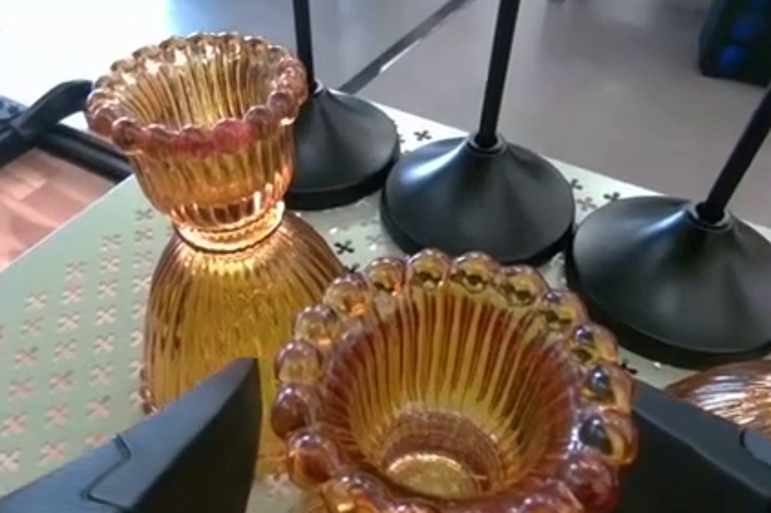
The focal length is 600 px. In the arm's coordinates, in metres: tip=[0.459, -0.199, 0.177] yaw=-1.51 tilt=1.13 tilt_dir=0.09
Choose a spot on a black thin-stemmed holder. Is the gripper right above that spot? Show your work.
Black thin-stemmed holder: at (682, 276)
Going straight down, the gripper lands at: (420, 392)
Error right in the image ≈ 0.080 m
Error up in the image ≈ 0.058 m
Image right, in the arm's axes = (cos(yaw), sin(yaw)) = (cos(-1.51), sin(-1.51)) = (0.061, -0.998)
Image up, in the arm's axes = (-sin(yaw), cos(yaw)) = (0.998, 0.061)
Move = error right × image right + error up × image up = 0.080 × (0.061, -0.998) + 0.058 × (0.998, 0.061) = (0.063, -0.076) m
New position = tip + move = (0.459, -0.199) + (0.063, -0.076) = (0.522, -0.275) m
Distance to move = √(0.063² + (-0.076)²) = 0.099 m
Lined up (within 0.02 m)? 0.099 ≥ 0.02, so no
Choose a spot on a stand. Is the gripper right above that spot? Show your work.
Stand: at (344, 130)
Going straight down, the gripper lands at: (420, 392)
Error right in the image ≈ -0.019 m
Error up in the image ≈ 0.137 m
Image right, in the arm's axes = (cos(yaw), sin(yaw)) = (cos(-1.51), sin(-1.51)) = (0.061, -0.998)
Image up, in the arm's axes = (-sin(yaw), cos(yaw)) = (0.998, 0.061)
Move = error right × image right + error up × image up = -0.019 × (0.061, -0.998) + 0.137 × (0.998, 0.061) = (0.136, 0.027) m
New position = tip + move = (0.459, -0.199) + (0.136, 0.027) = (0.595, -0.172) m
Distance to move = √(0.136² + 0.027²) = 0.139 m
Lined up (within 0.02 m)? 0.139 ≥ 0.02, so no
